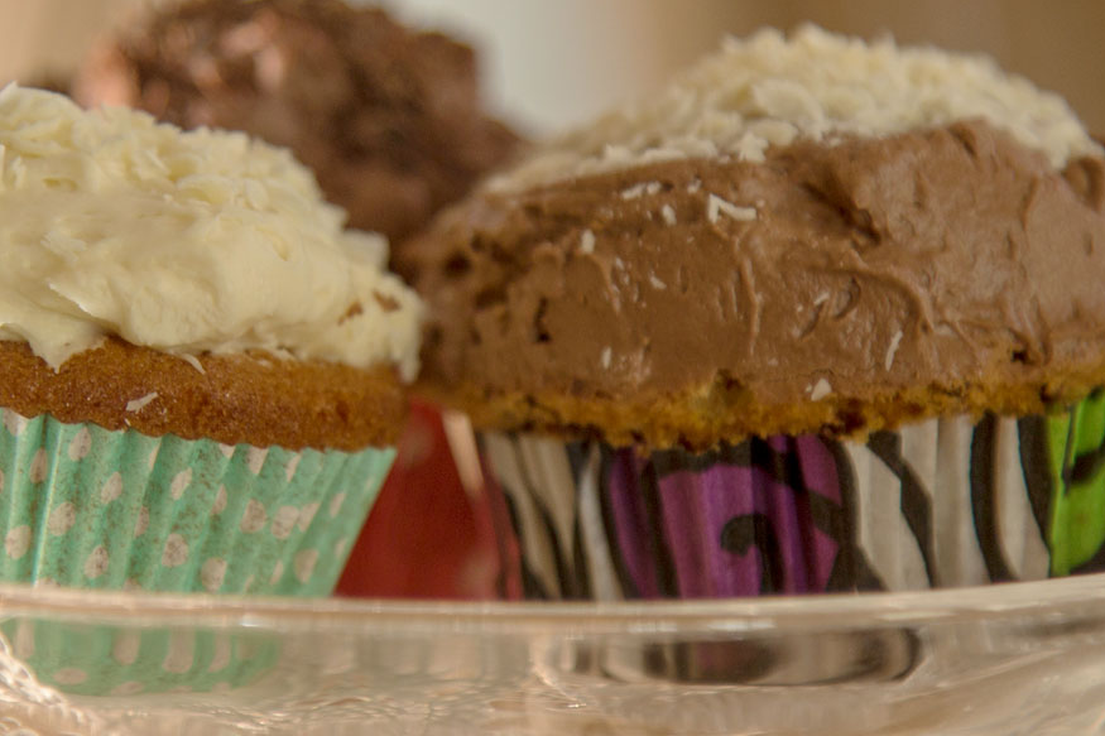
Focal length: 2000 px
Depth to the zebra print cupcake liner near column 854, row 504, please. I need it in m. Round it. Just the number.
0.19
